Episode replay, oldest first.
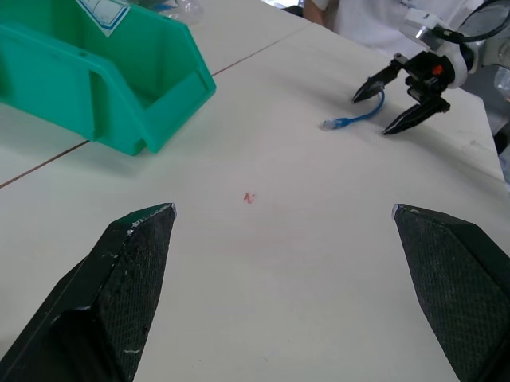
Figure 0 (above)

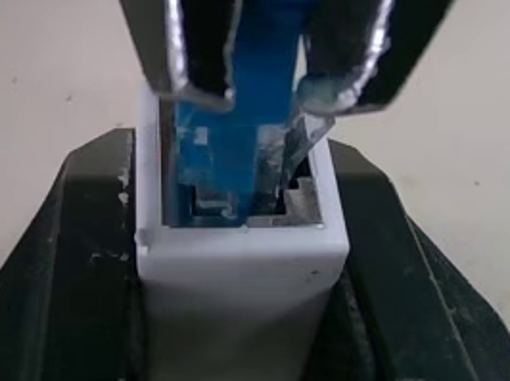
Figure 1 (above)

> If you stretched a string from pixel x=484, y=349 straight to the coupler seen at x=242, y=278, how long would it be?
2.1 cm
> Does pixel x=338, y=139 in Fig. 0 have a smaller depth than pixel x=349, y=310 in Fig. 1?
No
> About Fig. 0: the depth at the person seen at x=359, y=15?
84.6 cm
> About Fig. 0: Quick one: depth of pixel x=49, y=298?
6.0 cm
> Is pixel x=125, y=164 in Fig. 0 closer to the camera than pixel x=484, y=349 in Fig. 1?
No
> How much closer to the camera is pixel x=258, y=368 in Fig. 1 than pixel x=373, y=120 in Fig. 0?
34.3 cm
